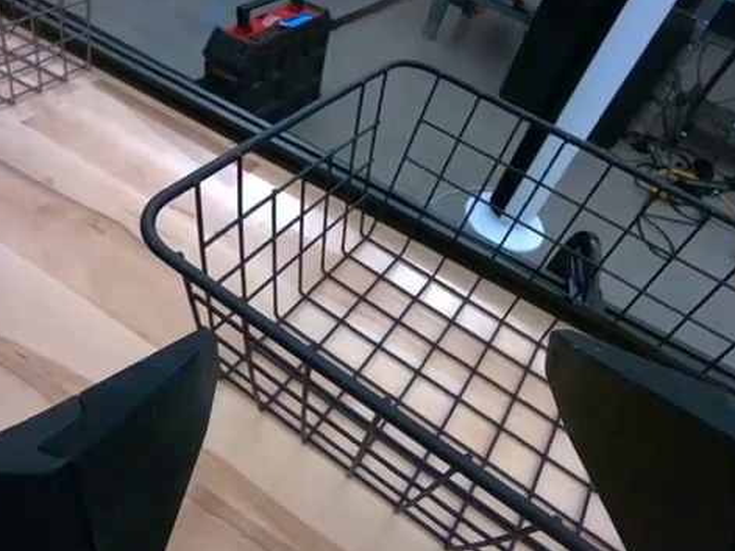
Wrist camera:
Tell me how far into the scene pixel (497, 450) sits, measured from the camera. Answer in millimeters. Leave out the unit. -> 286
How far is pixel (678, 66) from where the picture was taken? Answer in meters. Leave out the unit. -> 2.210
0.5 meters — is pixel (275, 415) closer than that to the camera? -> yes
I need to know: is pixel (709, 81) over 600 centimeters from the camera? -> no
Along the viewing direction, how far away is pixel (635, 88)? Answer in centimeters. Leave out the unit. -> 218.3
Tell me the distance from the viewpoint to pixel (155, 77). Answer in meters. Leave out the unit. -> 0.431
